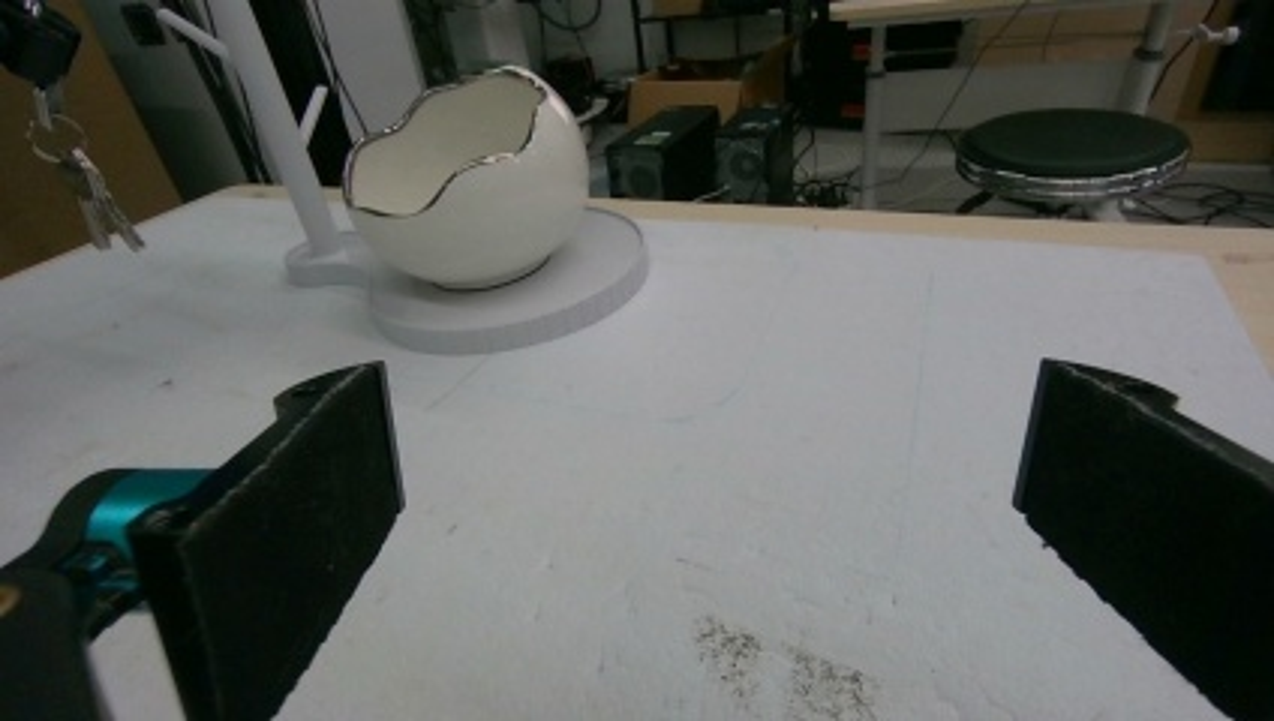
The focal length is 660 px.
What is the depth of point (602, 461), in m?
0.257
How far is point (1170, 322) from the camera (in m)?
0.287
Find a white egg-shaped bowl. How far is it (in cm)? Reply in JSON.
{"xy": [467, 178], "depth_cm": 30.4}
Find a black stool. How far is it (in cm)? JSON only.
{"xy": [1059, 157], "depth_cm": 96.4}
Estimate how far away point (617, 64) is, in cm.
317.4
